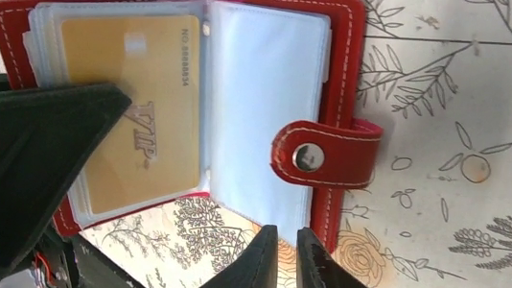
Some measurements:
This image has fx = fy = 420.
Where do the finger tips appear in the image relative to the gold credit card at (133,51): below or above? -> Below.
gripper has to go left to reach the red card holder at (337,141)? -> Nope.
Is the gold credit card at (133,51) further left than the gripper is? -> Yep.
